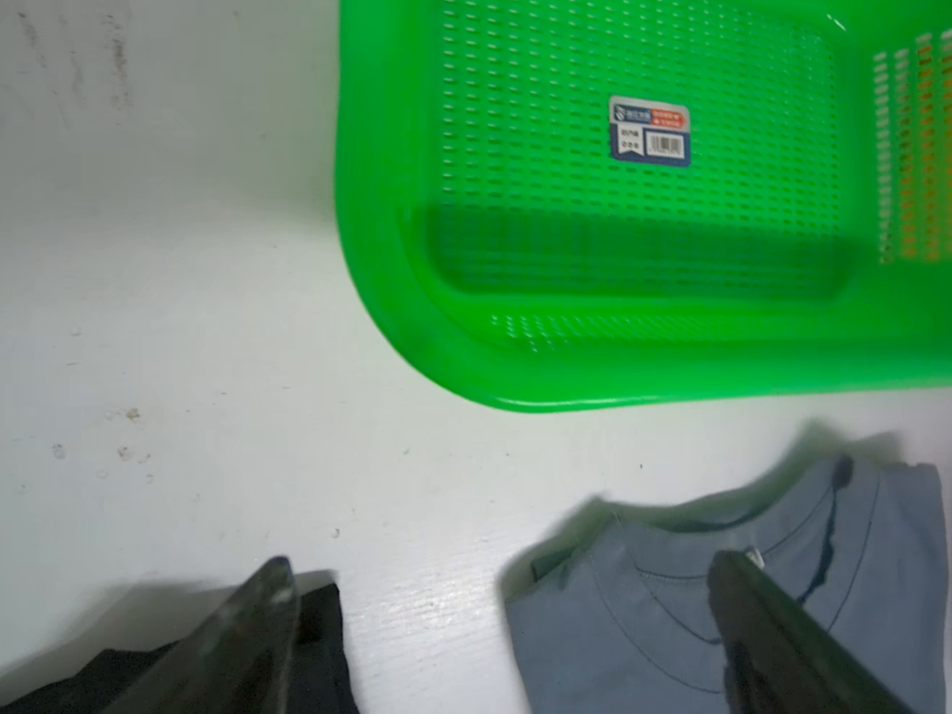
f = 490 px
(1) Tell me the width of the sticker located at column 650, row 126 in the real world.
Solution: roughly 35 mm
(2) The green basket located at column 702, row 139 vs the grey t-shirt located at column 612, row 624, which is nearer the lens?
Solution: the grey t-shirt
